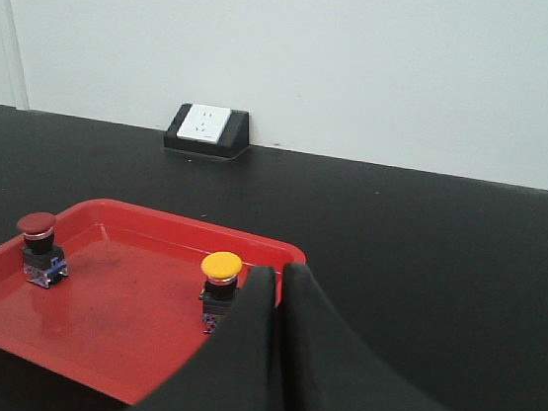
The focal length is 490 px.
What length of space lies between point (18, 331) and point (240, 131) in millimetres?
551

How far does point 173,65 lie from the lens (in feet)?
3.208

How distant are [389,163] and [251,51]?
0.332m

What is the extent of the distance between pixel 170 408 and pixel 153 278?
0.524 meters

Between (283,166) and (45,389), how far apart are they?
0.550 metres

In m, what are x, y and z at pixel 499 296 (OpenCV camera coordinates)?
(0.254, 0.103, 0.563)

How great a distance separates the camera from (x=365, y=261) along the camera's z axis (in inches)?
24.38

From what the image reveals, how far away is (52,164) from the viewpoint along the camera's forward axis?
874mm

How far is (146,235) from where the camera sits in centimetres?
64.9

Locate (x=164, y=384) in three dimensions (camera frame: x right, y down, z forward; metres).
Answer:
(-0.016, 0.026, 0.072)

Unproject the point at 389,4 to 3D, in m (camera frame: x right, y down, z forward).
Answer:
(0.188, -0.327, 0.784)

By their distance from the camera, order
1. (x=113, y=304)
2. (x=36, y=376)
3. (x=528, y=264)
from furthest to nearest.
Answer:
(x=528, y=264)
(x=113, y=304)
(x=36, y=376)

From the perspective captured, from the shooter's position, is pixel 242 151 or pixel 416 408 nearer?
pixel 416 408

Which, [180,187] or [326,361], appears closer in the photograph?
[326,361]

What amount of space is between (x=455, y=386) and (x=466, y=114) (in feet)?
1.682

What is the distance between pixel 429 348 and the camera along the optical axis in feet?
1.599

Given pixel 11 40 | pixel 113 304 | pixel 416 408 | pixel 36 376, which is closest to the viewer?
pixel 416 408

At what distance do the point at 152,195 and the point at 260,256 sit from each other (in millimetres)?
263

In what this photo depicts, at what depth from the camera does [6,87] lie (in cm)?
116.7

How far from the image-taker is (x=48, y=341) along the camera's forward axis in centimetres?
47.8

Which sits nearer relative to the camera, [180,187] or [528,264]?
[528,264]

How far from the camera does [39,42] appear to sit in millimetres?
1076

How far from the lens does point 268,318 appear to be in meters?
0.092
